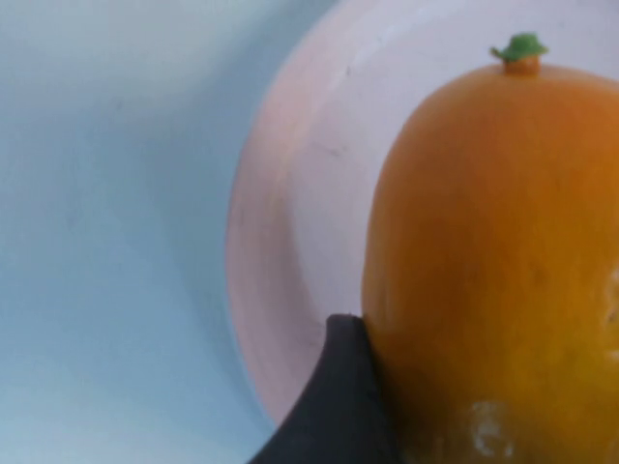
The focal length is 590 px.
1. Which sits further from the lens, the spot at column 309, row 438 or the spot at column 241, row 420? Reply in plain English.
The more distant is the spot at column 241, row 420.
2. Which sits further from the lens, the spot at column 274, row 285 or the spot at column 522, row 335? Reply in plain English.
The more distant is the spot at column 274, row 285.
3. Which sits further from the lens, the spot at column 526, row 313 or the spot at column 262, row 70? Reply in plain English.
The more distant is the spot at column 262, row 70.
